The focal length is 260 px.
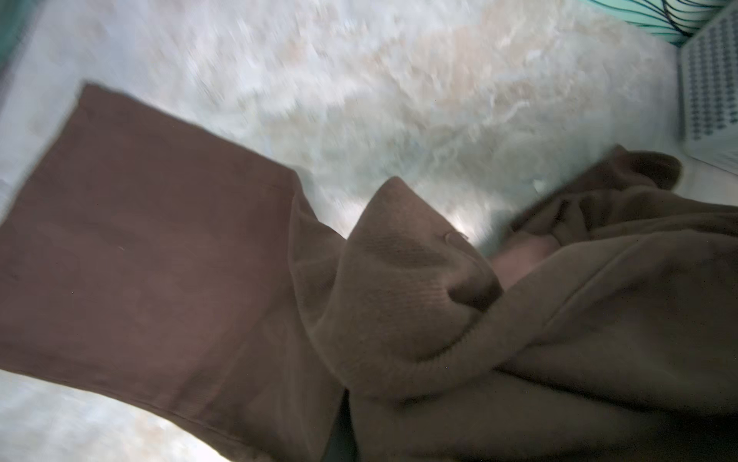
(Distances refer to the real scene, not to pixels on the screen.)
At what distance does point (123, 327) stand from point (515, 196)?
0.427 m

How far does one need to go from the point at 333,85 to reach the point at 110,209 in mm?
238

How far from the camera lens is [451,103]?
1.070ft

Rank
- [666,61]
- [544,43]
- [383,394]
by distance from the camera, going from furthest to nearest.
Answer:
[666,61], [544,43], [383,394]

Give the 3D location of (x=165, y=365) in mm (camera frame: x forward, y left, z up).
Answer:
(214, 164, -99)

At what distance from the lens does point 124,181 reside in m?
0.227

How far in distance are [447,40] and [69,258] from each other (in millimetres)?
450

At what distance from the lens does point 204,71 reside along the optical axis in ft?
0.842

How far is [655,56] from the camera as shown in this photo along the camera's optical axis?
0.443 meters

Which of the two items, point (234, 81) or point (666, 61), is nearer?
point (234, 81)

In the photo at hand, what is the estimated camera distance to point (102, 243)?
0.709ft

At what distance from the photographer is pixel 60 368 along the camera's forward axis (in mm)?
199

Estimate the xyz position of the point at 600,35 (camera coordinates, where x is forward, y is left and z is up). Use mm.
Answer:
(414, -380, 303)

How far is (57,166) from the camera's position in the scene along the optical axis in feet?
0.708

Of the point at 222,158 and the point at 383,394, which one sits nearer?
the point at 383,394

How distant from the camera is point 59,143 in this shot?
0.219 m

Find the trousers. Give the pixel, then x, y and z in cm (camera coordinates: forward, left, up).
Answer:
(160, 240), at (22.7, 17.9, -0.2)

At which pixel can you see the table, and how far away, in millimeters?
(399, 100), 308 millimeters

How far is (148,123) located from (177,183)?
0.059 metres
